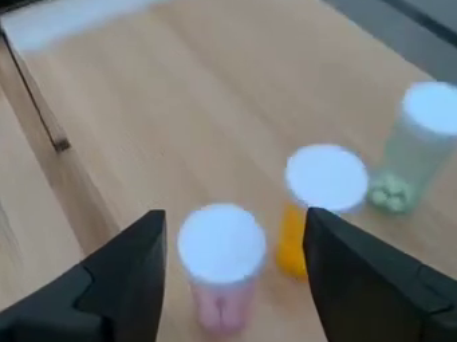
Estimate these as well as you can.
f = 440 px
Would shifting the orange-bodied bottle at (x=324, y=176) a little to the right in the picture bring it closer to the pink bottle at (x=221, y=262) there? No.
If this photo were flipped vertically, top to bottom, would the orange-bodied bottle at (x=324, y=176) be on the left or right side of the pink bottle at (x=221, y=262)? Right.
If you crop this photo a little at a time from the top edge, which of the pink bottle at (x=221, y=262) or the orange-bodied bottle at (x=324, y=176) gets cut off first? The orange-bodied bottle.
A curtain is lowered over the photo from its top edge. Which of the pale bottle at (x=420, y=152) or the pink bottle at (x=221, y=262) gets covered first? The pale bottle.
